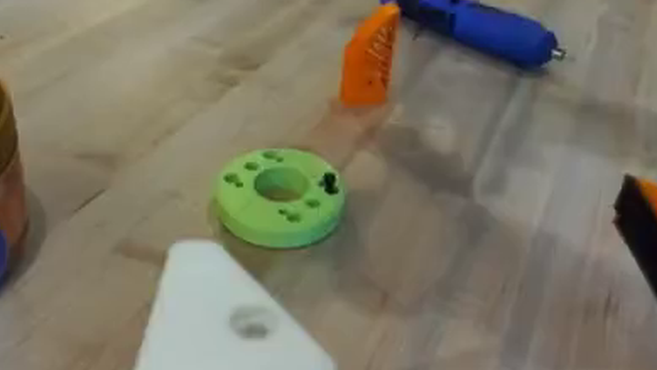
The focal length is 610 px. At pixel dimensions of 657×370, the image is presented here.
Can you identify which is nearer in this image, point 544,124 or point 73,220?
point 73,220

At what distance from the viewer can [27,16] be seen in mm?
632

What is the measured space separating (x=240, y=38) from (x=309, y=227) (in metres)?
0.306

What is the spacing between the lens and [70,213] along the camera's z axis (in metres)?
0.409

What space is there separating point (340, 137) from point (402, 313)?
7.22 inches

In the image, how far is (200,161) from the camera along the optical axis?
0.465 m

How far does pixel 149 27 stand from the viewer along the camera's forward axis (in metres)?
0.631

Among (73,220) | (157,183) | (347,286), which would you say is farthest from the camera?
(157,183)

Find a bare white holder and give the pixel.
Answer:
[240, 347]

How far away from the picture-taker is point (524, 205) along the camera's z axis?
0.453 m

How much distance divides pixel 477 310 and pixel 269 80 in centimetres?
29.7

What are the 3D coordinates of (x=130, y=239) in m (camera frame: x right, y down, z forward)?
(-0.126, 0.034, 0.396)

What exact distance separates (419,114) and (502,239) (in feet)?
0.524

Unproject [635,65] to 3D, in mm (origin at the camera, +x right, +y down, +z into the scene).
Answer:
(329, -128, 653)

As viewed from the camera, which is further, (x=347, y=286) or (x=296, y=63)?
(x=296, y=63)

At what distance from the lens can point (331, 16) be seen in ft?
2.262

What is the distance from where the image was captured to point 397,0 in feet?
2.251

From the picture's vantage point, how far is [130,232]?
40.0cm
